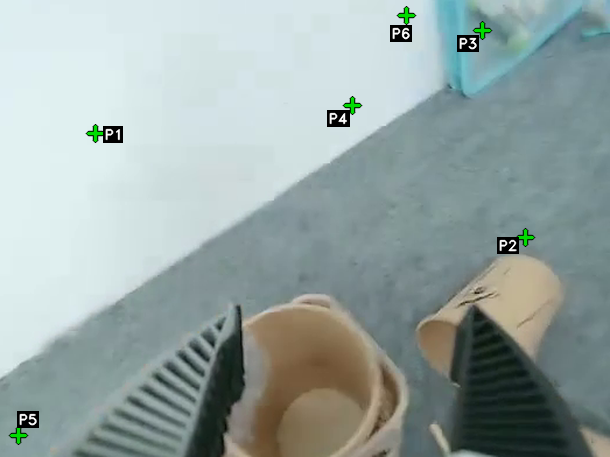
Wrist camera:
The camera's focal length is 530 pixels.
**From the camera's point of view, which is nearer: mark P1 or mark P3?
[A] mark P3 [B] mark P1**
B

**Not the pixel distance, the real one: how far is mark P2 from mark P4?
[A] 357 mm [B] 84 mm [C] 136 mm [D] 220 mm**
D

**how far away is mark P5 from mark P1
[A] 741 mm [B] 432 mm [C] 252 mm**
C

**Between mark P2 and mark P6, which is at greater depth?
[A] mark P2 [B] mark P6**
B

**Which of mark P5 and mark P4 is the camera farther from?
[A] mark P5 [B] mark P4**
B

